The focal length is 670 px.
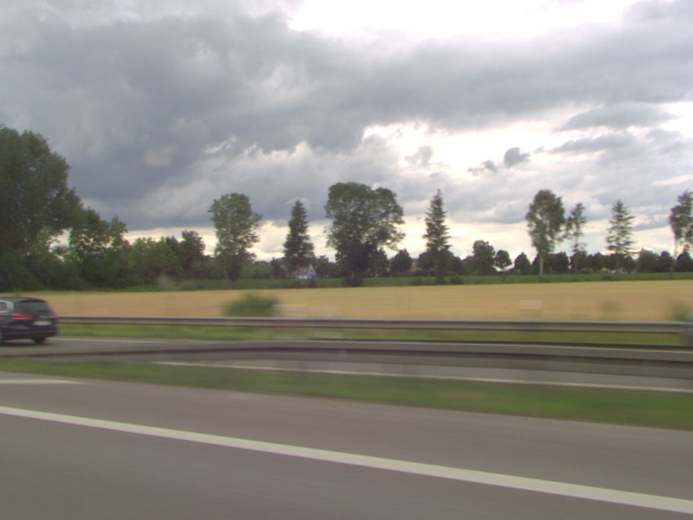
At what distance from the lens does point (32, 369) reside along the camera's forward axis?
12.8m

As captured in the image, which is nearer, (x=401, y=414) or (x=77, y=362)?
(x=401, y=414)

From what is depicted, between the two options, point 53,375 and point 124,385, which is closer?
point 124,385

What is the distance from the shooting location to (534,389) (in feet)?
34.2

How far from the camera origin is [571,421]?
7.68 meters

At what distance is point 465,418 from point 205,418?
3.15 metres

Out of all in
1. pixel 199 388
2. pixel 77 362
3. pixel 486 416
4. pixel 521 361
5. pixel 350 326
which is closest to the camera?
pixel 486 416

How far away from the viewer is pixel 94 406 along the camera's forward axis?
28.6 ft

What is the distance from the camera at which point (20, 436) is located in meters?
6.87

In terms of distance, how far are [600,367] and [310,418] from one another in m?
3.57

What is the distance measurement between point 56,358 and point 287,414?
7.27 meters

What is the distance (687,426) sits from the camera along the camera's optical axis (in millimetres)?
7290

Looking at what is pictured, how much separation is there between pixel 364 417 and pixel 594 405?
2.83m

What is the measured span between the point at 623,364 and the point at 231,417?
481 centimetres

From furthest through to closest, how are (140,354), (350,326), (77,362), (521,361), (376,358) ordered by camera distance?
1. (350,326)
2. (77,362)
3. (140,354)
4. (376,358)
5. (521,361)

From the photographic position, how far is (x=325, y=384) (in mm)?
10205

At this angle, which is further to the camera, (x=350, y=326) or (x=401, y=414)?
(x=350, y=326)

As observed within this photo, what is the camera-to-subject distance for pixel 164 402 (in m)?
9.11

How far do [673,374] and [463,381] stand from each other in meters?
3.87

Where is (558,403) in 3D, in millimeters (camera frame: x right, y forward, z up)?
(2608, 8266, -1704)

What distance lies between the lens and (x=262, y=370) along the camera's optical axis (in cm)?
1268

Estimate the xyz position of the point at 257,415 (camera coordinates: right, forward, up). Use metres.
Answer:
(-1.11, 8.17, -1.86)

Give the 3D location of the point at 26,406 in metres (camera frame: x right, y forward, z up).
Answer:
(-4.33, 8.78, -1.91)
